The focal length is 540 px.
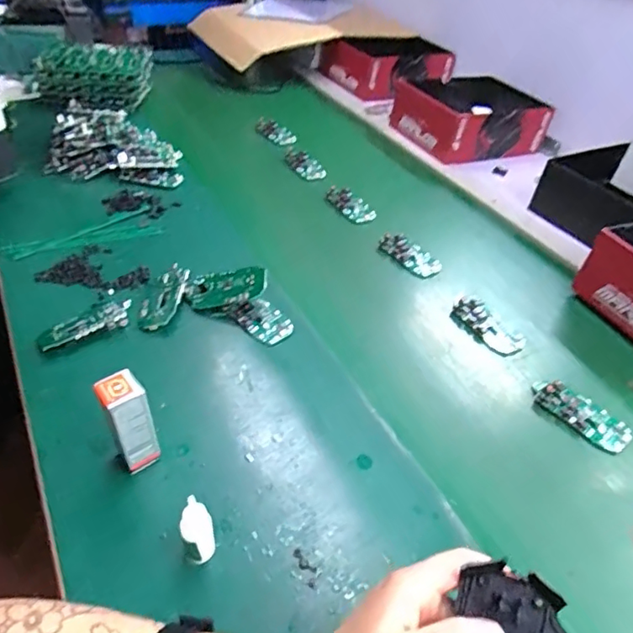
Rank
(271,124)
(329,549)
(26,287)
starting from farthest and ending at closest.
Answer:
(271,124), (26,287), (329,549)

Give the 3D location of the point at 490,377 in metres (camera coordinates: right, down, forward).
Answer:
(0.189, 0.067, 0.584)

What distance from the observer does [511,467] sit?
49.8 centimetres

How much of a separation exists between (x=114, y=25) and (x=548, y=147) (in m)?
1.08

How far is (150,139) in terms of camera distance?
0.88m

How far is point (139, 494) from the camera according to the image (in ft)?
1.46

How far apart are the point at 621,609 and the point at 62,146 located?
2.951 ft

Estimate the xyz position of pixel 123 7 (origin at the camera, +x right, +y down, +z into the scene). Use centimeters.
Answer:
(-48.7, -77.6, 135.7)

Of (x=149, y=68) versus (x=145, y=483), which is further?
(x=149, y=68)

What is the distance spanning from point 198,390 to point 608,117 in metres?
1.27

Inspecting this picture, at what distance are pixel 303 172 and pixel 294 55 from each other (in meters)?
0.46

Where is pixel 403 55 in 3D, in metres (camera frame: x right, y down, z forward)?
(0.187, -0.567, 1.181)

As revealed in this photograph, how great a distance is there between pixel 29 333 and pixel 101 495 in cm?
21.9

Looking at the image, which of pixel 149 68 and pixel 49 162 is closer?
pixel 49 162

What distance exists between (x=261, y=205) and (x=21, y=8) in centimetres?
74.9

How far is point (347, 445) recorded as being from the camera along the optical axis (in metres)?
0.48

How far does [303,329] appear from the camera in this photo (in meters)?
0.59

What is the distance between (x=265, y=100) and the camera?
1.17 metres

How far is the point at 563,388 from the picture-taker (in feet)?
1.86

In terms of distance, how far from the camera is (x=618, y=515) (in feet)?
1.52

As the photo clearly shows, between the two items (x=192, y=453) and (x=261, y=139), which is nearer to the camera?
(x=192, y=453)

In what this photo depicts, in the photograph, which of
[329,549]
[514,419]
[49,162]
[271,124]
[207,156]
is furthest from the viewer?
[271,124]

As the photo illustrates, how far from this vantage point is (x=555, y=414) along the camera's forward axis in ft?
1.80
